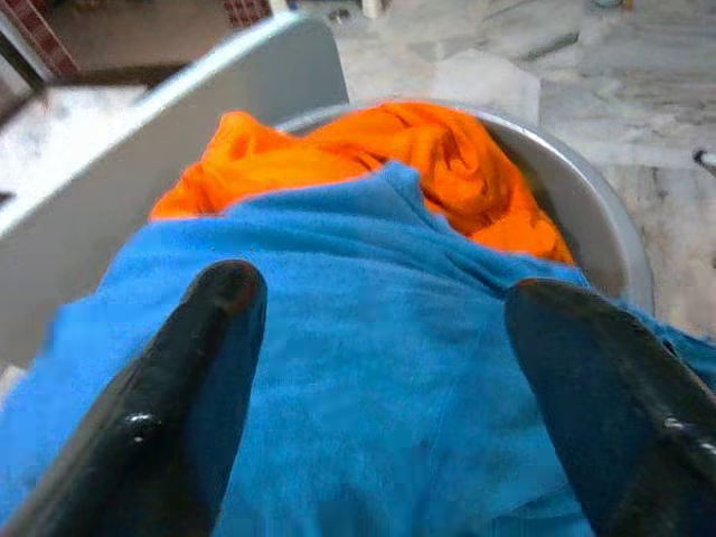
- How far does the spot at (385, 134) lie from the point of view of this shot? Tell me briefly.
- 25.7 cm or so.
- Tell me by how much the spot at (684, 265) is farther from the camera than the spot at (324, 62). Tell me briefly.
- 45.6 cm, approximately.
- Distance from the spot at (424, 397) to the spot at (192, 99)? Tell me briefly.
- It comes to 30.1 cm.
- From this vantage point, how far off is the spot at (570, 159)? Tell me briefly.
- Depth: 30.6 cm.
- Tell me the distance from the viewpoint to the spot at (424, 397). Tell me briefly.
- Close to 15.2 cm.
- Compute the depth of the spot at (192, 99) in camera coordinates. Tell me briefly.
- Estimated at 34.6 cm.
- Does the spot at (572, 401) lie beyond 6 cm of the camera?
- Yes
